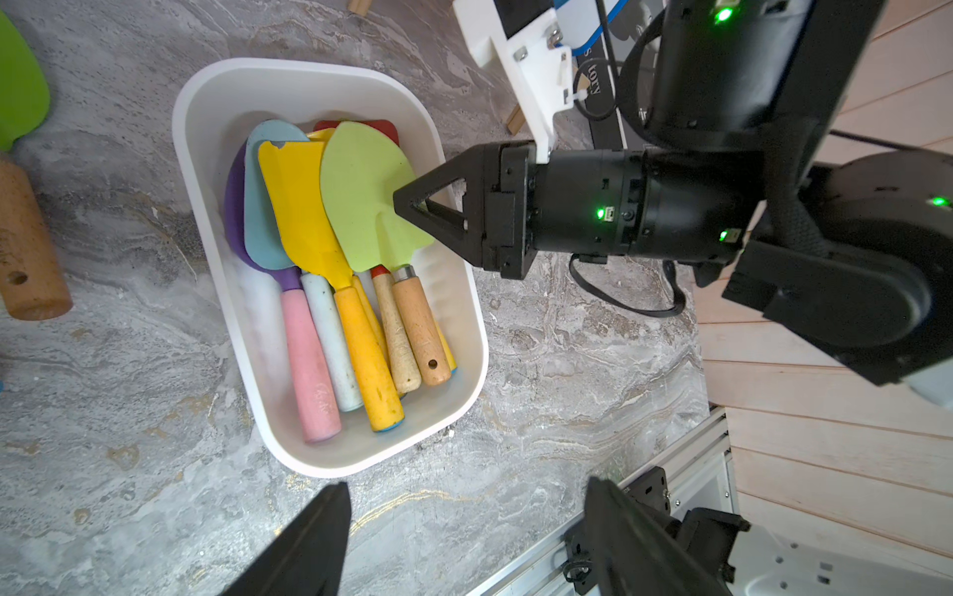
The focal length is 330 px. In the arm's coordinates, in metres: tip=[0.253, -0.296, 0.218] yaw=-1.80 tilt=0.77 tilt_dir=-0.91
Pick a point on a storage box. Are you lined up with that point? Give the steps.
Storage box: at (330, 448)
Where the gripper would land if it went straight down: (343, 401)
Error right in the image ≈ -0.010 m
Error up in the image ≈ -0.026 m
Image right, in the arm's axes = (cos(yaw), sin(yaw)) = (cos(-1.80), sin(-1.80)) = (-0.227, -0.974)
Image up, in the arm's axes = (-sin(yaw), cos(yaw)) = (0.974, -0.227)
Move = error right · image right + error up · image up = -0.010 · (-0.227, -0.974) + (-0.026) · (0.974, -0.227) = (-0.023, 0.016) m
Target = tip + move = (0.253, -0.296) + (-0.023, 0.016) = (0.230, -0.280) m
Length of the move = √((-0.023)² + 0.016²) = 0.028 m
Lined up (within 0.02 m)? 0.028 ≥ 0.02, so no
